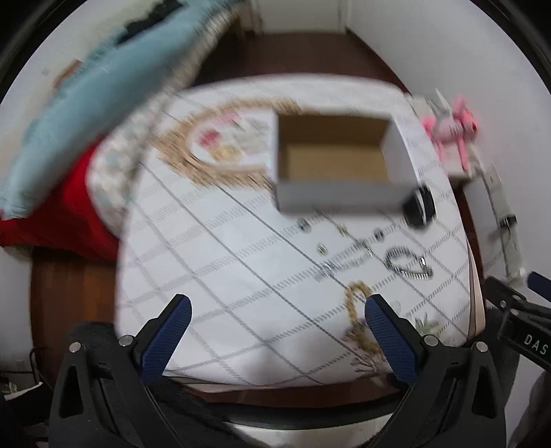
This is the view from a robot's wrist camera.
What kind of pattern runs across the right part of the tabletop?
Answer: Thin dark stripes run across it.
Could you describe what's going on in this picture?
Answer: A robot's or hand-held gripper's dark fingers reach over a white patterned table with an open box and several small items scattered on it, including loops of cord or bands. A bed or couch with blue and red fabric is on the left, and a pink toy-like object sits near the table's right edge.
What depth would a depth sensor at the camera report for the white patterned table at pixel x=214, y=262? Round it. Tell me briefly.
Answer: 26 cm, roughly.
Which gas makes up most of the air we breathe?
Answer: Nitrogen
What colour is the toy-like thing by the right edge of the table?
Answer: It is pink.
